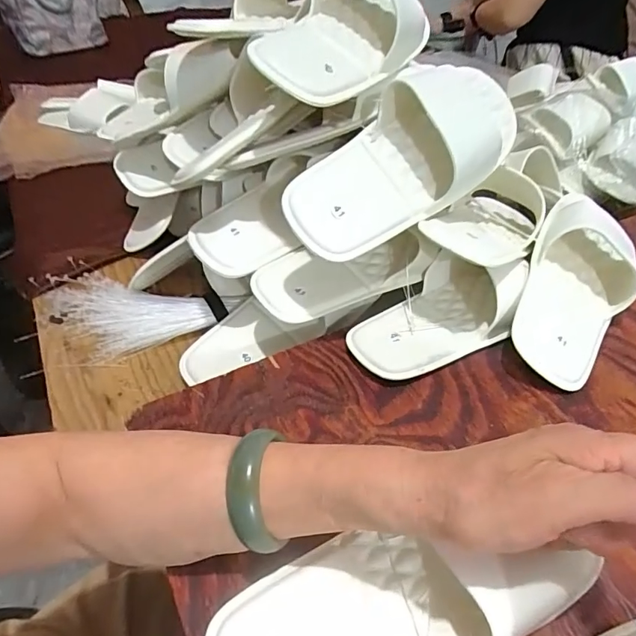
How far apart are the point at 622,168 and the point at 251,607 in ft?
2.30

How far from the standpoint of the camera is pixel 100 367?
46.1 centimetres

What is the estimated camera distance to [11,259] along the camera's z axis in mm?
967

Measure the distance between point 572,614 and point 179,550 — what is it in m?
0.22

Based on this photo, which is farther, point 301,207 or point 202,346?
point 202,346

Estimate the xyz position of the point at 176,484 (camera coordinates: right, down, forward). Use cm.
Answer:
(-7.3, 8.7, 23.1)

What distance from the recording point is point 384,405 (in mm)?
353

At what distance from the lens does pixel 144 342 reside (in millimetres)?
472

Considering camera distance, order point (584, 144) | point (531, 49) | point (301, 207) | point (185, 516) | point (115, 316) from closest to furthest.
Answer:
point (185, 516) < point (301, 207) < point (115, 316) < point (584, 144) < point (531, 49)

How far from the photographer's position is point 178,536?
0.23 m

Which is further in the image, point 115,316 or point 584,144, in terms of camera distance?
point 584,144

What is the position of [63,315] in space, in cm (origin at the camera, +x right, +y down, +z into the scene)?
(-27.2, -0.1, 49.9)

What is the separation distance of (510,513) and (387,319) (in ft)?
0.82

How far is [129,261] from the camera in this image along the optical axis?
0.61 meters

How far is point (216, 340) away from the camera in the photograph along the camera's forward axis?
0.46 m

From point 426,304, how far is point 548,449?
259 mm

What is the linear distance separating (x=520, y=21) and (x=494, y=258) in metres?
1.32

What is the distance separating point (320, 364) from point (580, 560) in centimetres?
22.9

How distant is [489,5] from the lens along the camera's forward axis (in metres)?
1.32

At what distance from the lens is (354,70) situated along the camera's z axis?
0.40m

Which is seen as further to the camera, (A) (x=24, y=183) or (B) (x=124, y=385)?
(A) (x=24, y=183)

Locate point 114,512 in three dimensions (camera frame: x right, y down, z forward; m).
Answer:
(-0.108, 0.104, 0.237)

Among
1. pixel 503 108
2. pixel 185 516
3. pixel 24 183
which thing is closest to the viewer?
pixel 185 516
